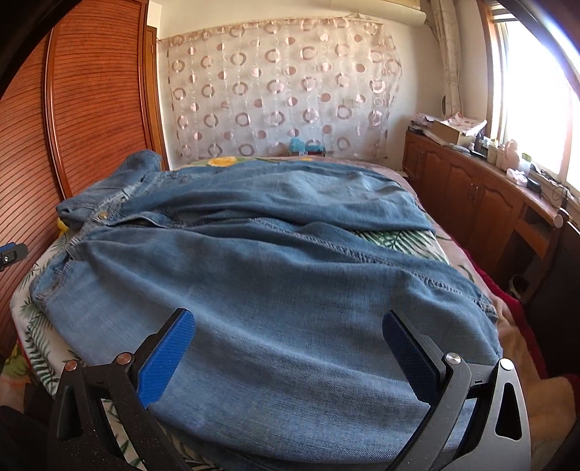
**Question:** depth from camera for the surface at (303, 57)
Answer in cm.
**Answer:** I'd estimate 146.1 centimeters.

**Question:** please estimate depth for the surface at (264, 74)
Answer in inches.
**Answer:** Its depth is about 62.0 inches.

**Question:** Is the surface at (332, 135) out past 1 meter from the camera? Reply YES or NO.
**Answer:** YES

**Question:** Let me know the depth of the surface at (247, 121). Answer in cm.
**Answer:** Looks like 184.7 centimeters.

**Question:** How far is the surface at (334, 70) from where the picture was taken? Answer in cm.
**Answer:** Estimated at 150.6 centimeters.

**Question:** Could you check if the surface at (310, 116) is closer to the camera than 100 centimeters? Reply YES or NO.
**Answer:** NO

